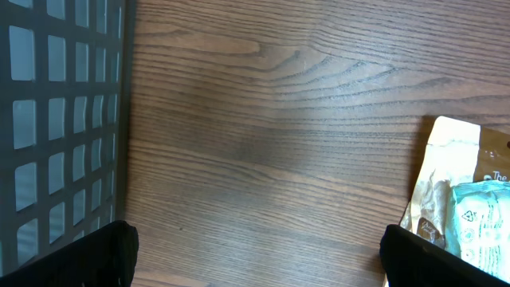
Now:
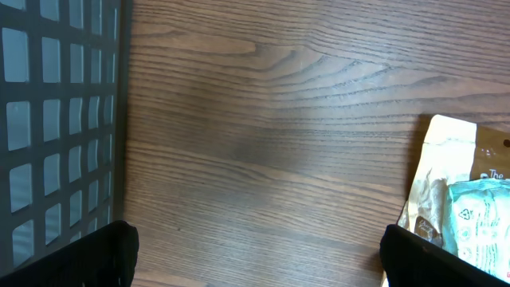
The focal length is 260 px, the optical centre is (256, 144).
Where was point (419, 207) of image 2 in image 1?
[422, 209]
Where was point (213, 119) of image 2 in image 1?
[216, 118]
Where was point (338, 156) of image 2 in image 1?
[341, 157]
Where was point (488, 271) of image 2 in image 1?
[491, 273]
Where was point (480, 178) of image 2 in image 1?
[483, 179]
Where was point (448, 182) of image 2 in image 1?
[451, 184]
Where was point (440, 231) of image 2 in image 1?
[442, 233]
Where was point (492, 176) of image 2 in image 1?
[496, 178]
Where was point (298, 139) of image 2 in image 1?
[301, 139]
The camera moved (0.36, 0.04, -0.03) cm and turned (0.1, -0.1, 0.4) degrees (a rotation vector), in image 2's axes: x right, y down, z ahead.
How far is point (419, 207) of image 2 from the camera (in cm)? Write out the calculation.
Match in image 1: (422, 209)
Lens distortion: small
With the camera's turn undone = (422, 209) rotated by (-0.1, 0.1, -0.4) degrees = (423, 208)
Shift in x = 423 - 419 = 4 px, too small to triangulate
Estimated depth ≈ 25.6 cm
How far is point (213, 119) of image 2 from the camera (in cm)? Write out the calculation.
Match in image 1: (216, 118)
Lens distortion: small
With the camera's turn undone = (216, 118) rotated by (-0.1, 0.1, -0.4) degrees = (216, 119)
Shift in x = 216 - 213 = 3 px, too small to triangulate
Estimated depth ≈ 27.7 cm
